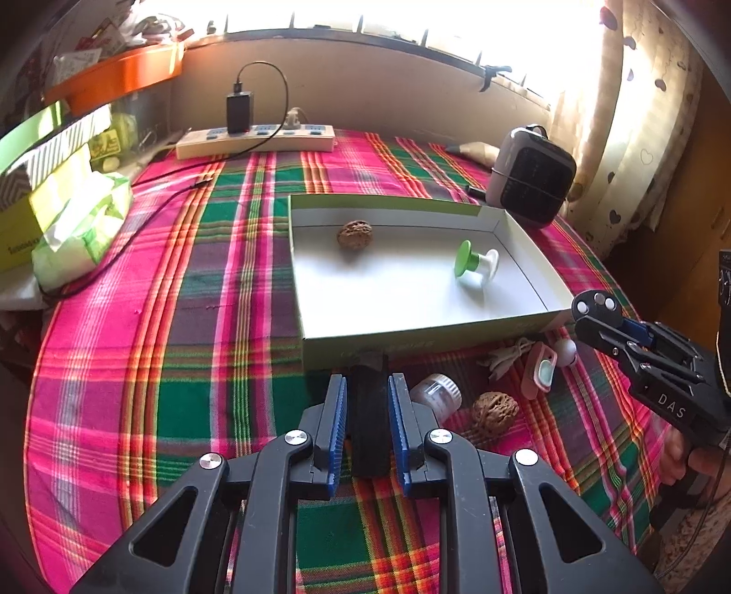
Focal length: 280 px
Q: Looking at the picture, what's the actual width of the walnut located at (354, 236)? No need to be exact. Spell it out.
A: twenty-nine millimetres
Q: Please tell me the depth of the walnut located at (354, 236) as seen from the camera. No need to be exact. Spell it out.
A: two hundred twenty-six millimetres
